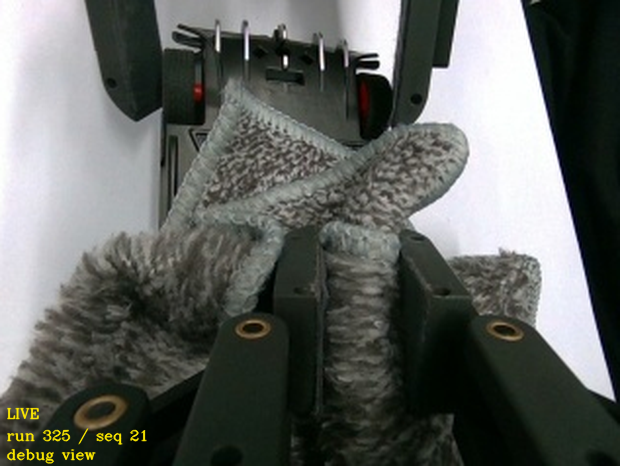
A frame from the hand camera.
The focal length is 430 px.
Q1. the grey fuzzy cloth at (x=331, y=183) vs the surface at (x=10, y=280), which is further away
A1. the surface at (x=10, y=280)

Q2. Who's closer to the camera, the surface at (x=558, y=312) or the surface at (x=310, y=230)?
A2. the surface at (x=310, y=230)

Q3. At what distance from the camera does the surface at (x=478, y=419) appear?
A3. 6.4 cm

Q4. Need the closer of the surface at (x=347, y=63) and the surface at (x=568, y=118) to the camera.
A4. the surface at (x=347, y=63)

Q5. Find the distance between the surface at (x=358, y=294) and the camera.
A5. 7.9 cm

